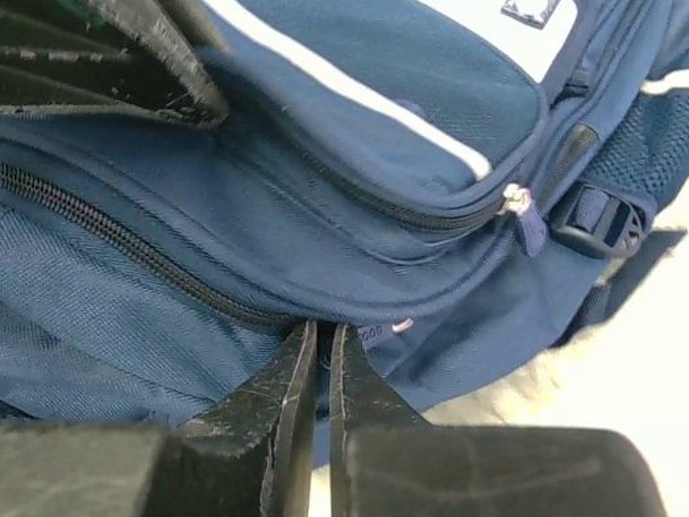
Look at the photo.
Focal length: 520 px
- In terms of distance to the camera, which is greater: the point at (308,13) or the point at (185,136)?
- the point at (308,13)
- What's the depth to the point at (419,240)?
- 15.2 centimeters
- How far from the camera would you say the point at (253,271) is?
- 13.3 centimeters
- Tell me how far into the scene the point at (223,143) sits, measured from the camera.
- 15.2 centimeters
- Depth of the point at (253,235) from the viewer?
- 14.2 centimeters
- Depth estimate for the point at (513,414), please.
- 28.2 centimeters
